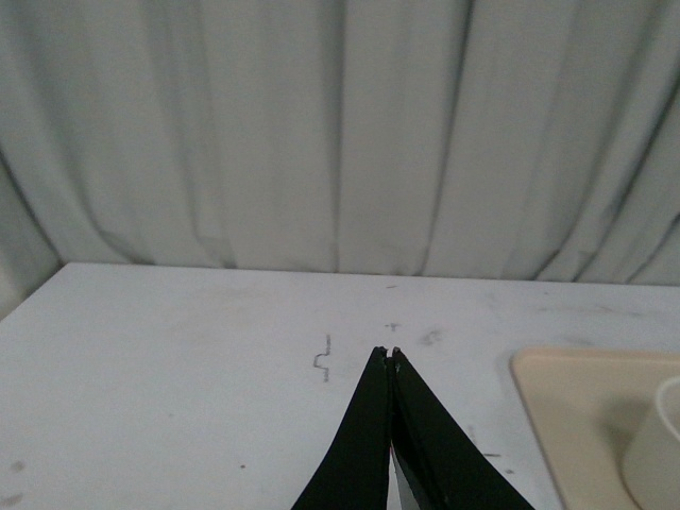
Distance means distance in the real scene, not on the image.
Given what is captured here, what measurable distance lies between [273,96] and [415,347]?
315mm

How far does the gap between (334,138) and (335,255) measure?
166 mm

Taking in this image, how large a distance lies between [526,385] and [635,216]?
254 mm

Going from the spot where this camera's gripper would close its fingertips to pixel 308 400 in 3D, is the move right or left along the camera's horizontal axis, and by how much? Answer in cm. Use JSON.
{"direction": "left", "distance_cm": 4.0}

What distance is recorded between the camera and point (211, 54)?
1.392 feet

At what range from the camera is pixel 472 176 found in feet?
1.597

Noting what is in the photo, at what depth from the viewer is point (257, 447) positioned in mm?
372

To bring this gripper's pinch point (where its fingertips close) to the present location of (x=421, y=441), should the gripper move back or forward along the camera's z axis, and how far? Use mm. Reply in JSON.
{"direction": "back", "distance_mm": 31}

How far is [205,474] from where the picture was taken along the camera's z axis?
350mm

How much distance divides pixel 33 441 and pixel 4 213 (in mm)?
303

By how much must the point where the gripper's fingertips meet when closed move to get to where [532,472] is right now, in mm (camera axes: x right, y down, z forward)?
(153, 156, 252)

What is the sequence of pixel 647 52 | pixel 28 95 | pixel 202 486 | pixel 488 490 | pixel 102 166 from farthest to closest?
1. pixel 102 166
2. pixel 28 95
3. pixel 647 52
4. pixel 202 486
5. pixel 488 490

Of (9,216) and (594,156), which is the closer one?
(594,156)

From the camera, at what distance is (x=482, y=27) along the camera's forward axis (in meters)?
0.396

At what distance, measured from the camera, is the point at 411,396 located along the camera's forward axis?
0.265 feet

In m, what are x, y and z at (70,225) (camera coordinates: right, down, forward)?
(-0.365, -0.048, 0.569)

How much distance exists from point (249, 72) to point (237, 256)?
24.9 cm

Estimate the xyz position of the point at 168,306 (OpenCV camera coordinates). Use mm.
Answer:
(-218, 58, 537)

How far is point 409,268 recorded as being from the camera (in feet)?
1.922

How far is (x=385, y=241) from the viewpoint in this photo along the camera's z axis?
555 millimetres

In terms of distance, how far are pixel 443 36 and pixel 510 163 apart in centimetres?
15.7

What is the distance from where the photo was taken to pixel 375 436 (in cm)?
7.1

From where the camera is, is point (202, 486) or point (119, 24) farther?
point (119, 24)

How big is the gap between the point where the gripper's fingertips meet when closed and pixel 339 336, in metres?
0.398

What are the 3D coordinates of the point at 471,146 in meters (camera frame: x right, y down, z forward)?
(0.143, -0.126, 0.463)

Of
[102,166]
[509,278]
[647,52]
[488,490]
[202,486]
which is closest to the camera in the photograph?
[488,490]

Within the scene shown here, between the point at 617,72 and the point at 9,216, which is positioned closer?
the point at 617,72
